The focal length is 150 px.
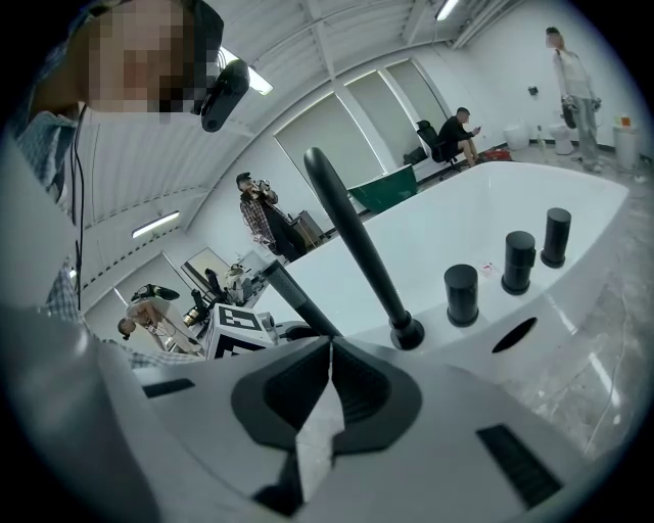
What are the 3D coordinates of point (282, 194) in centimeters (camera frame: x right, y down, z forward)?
(-105.7, -151.8, 326.0)

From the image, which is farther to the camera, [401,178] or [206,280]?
[206,280]

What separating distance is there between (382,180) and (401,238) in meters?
1.984

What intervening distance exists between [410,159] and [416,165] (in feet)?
0.567

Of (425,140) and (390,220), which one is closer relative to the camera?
(390,220)

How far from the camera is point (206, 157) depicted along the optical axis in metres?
2.259

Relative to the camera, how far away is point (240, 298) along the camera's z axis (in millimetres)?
3158

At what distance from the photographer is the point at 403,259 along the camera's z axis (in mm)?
776

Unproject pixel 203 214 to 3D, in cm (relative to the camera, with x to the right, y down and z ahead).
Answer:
(-356.0, -134.8, 357.4)

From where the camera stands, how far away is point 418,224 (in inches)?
28.47

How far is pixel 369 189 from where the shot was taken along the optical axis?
2.400m

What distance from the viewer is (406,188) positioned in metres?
2.335

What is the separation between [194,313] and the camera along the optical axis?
312.1 cm

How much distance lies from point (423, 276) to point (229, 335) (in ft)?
2.864

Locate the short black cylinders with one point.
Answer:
[463, 292]

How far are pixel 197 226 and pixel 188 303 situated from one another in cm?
229.1

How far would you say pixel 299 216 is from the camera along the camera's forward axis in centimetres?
300.5

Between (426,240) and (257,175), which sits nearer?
(426,240)
